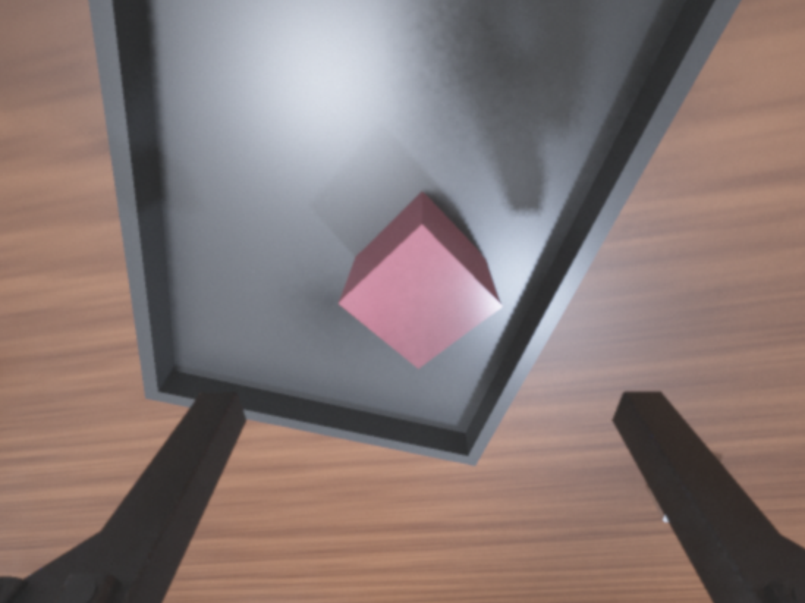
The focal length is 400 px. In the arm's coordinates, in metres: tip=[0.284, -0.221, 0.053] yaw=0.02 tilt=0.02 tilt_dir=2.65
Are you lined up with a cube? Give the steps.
Cube: pixel (420, 283)
Spot straight below the gripper: (426, 339)
Offset right in the image ≈ -0.002 m
Offset up in the image ≈ 0.019 m
Image right, in the arm's axes = (cos(yaw), sin(yaw)) = (cos(0.02), sin(0.02)) = (1.000, 0.020)
Image up, in the arm's axes = (-sin(yaw), cos(yaw)) = (-0.020, 1.000)
Move = offset right × image right + offset up × image up = -0.002 × (1.000, 0.020) + 0.019 × (-0.020, 1.000) = (-0.002, 0.019) m
Goal = tip + move = (0.284, -0.221) + (-0.002, 0.019) = (0.282, -0.202) m
Distance to move = √((-0.002)² + 0.019²) = 0.019 m
Lined up (within 0.02 m)? 0.019 < 0.02, so yes
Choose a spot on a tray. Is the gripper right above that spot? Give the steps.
Tray: pixel (368, 112)
Spot straight below the gripper: (426, 339)
Offset right in the image ≈ -0.017 m
Offset up in the image ≈ 0.057 m
Image right, in the arm's axes = (cos(yaw), sin(yaw)) = (cos(0.02), sin(0.02)) = (1.000, 0.020)
Image up, in the arm's axes = (-sin(yaw), cos(yaw)) = (-0.020, 1.000)
Move = offset right × image right + offset up × image up = -0.017 × (1.000, 0.020) + 0.057 × (-0.020, 1.000) = (-0.018, 0.057) m
Goal = tip + move = (0.284, -0.221) + (-0.018, 0.057) = (0.266, -0.164) m
Distance to move = √((-0.018)² + 0.057²) = 0.060 m
Lined up (within 0.02 m)? 0.060 ≥ 0.02, so no
